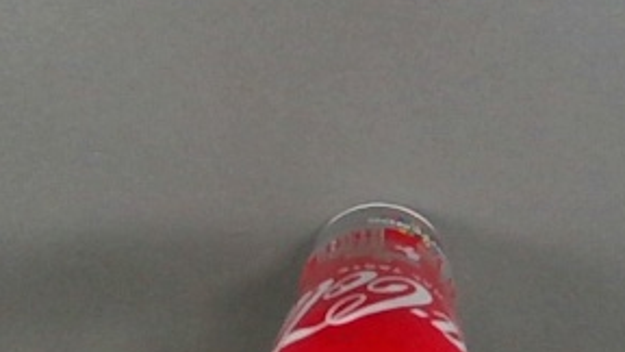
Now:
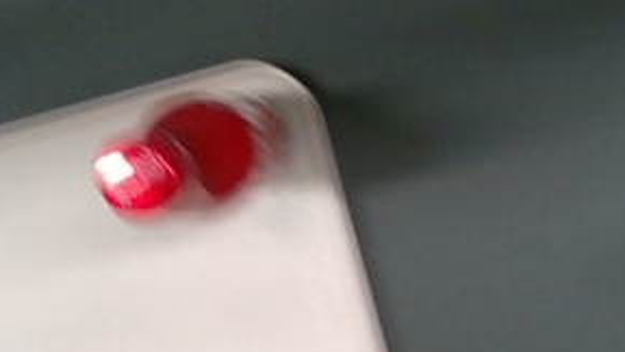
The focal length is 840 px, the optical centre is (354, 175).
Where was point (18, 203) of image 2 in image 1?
out of view
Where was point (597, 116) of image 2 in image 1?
out of view
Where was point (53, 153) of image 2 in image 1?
out of view
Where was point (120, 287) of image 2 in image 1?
out of view
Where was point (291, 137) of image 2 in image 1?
out of view
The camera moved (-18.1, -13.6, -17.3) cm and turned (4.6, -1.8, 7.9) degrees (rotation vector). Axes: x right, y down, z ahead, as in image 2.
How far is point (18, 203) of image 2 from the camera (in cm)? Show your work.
In image 1: out of view, so can't triangulate
Depth by eye ≈ 45.8 cm
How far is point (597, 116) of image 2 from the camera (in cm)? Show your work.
In image 1: out of view, so can't triangulate
Depth by eye ≈ 43.9 cm
